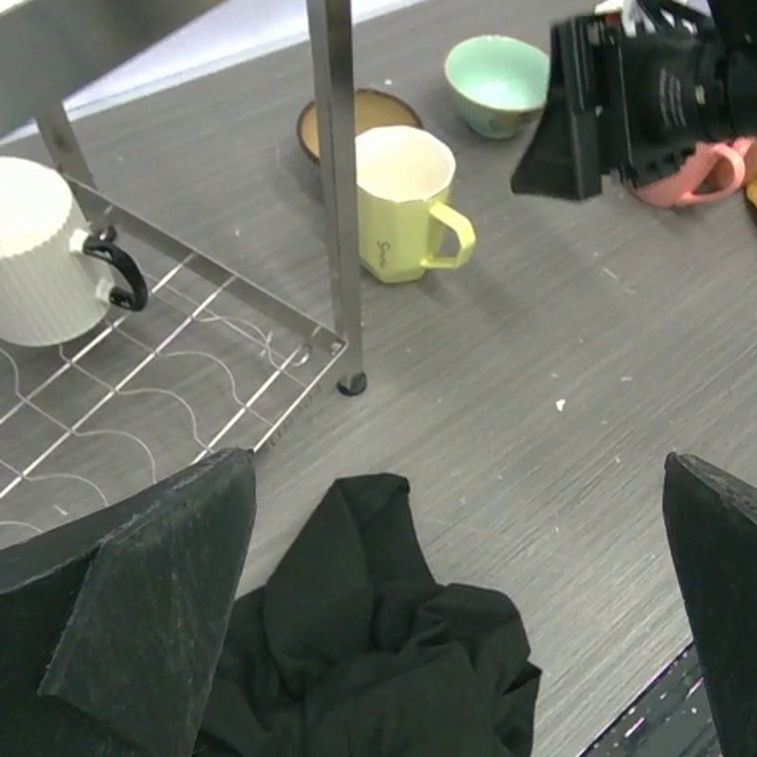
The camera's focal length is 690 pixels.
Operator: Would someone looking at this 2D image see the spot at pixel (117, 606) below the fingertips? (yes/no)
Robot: Yes.
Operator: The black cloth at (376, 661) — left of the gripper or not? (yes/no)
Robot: Yes.
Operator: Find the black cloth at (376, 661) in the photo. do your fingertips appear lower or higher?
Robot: Higher.
